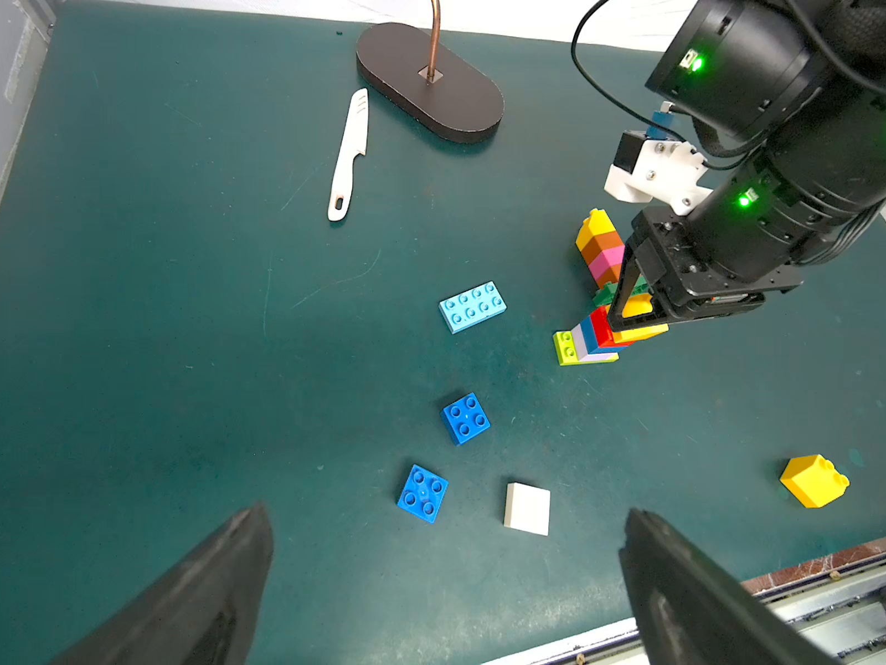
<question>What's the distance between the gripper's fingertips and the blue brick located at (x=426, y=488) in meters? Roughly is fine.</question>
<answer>0.22</answer>
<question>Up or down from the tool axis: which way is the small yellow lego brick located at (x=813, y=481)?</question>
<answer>down</answer>
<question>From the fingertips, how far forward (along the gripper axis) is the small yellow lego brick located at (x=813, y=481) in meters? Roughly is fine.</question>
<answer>0.18</answer>
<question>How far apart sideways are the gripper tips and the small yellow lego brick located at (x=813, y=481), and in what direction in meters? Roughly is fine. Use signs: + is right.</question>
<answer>0.34</answer>
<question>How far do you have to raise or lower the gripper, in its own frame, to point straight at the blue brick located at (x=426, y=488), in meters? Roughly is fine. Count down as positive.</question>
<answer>0.16</answer>
